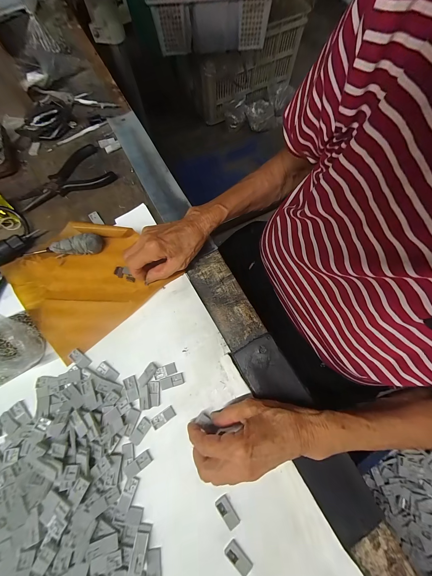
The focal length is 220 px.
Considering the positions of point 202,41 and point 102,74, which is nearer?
point 102,74

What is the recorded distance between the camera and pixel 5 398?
0.894 ft

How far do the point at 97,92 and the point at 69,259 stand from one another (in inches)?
15.71

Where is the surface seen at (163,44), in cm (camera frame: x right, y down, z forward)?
(-23.5, -108.0, 96.7)

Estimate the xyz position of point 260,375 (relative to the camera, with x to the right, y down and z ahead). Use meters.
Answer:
(0.053, 0.107, 0.264)

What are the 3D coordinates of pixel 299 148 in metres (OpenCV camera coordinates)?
(0.099, -0.165, 0.258)

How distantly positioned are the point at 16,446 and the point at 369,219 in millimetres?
434

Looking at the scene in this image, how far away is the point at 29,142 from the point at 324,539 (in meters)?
0.74

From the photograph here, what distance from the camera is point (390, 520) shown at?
34.7cm

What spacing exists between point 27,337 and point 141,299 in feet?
0.48

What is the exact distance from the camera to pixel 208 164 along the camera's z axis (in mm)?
1033

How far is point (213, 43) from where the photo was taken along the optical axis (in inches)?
37.05

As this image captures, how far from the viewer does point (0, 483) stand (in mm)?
238

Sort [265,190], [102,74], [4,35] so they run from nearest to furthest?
[265,190]
[102,74]
[4,35]

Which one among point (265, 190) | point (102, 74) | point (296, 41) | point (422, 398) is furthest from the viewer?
point (296, 41)

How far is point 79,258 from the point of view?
0.33m

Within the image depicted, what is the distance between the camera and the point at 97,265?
32.8cm

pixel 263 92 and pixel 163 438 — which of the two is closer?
pixel 163 438

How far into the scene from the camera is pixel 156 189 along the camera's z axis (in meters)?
0.37

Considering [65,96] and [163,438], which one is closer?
[163,438]

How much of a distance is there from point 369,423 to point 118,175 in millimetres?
493

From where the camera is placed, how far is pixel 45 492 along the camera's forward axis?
0.22 meters

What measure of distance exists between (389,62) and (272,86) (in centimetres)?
160.0
